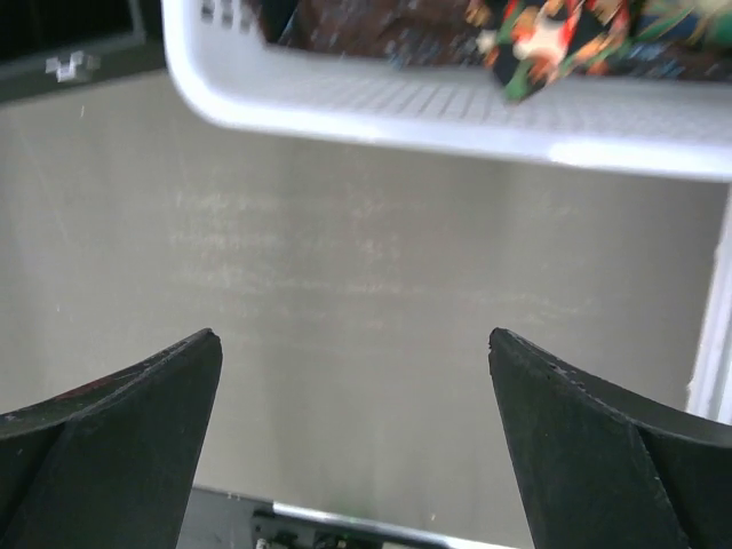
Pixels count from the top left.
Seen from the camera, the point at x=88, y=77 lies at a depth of 32.2 centimetres.
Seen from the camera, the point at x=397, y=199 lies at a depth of 32.5 centimetres.
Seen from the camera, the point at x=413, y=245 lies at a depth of 33.2 centimetres.
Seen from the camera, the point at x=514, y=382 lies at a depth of 12.7 centimetres.
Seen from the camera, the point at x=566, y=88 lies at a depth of 24.8 centimetres.
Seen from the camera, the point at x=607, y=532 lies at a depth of 8.0 centimetres.
